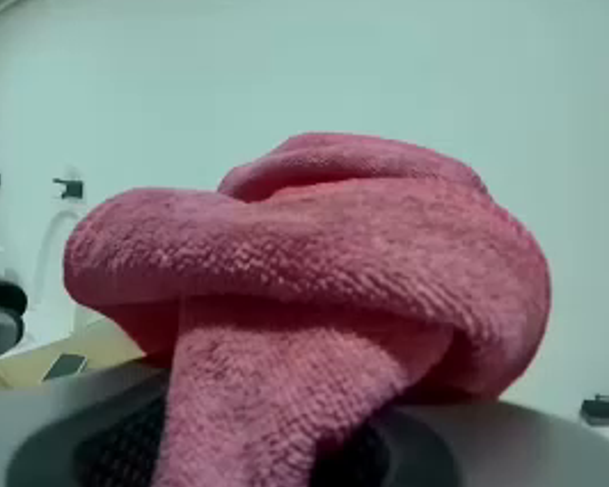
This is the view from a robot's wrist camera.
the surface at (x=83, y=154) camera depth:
1611 mm.
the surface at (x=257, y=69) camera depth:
1193 mm.
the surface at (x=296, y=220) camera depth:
73 mm.
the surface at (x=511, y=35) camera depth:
895 mm.
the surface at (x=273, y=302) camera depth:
77 mm.
